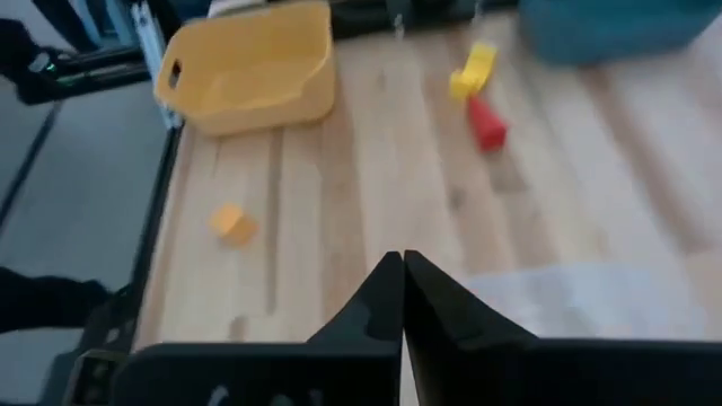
nearer item, pixel column 669, row 256 vs the yellow block @ column 475, row 68: pixel column 669, row 256
camera-nearest of pixel column 442, row 173 and pixel column 230, row 58: pixel column 442, row 173
larger camera distance pixel column 560, row 104 or pixel column 669, row 194: pixel column 560, row 104
pixel column 315, row 329 distance from viewpoint: 33 cm
